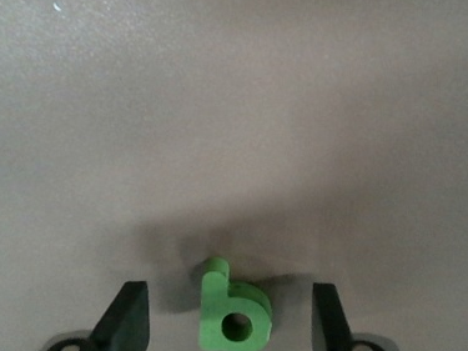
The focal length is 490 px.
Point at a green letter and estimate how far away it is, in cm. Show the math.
Pixel: (231, 311)
Edges: (200, 305), (271, 308)
Size in pixels = √((271 − 200)² + (308 − 305)²) = 71 px
Actual size ≈ 2.3 cm
Distance from the camera = focal length × actual size ÷ size in pixels = 490 × 2.3 ÷ 71 = 15.9 cm
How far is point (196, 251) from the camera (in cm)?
16.0
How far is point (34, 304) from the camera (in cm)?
17.0
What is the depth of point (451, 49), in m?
0.134
